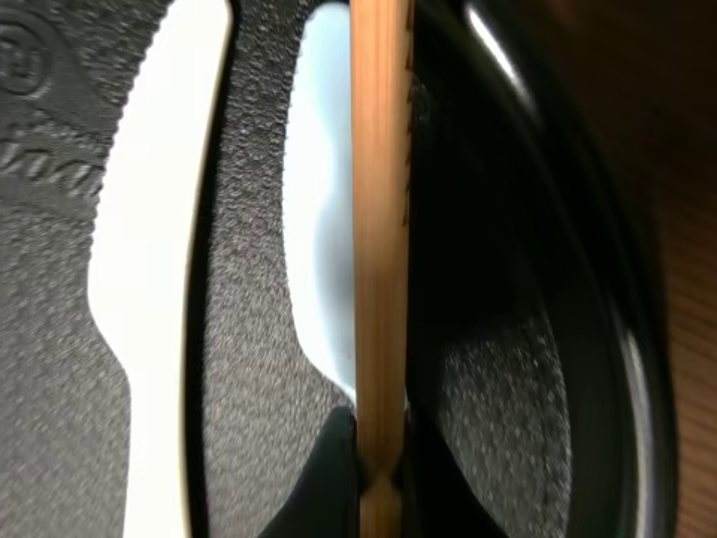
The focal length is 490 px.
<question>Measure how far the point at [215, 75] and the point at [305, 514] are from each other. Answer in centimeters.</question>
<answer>Close to 8.0 centimeters.</answer>
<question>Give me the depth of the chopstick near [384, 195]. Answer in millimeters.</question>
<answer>Its depth is about 70 millimeters.</answer>
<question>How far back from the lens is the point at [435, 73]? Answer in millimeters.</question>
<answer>It's 92 millimeters away.</answer>
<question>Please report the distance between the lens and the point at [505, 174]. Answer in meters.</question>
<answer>Roughly 0.096 meters from the viewpoint.</answer>
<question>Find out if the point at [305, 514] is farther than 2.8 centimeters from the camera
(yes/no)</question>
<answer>yes</answer>
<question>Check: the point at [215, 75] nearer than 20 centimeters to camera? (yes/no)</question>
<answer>yes</answer>
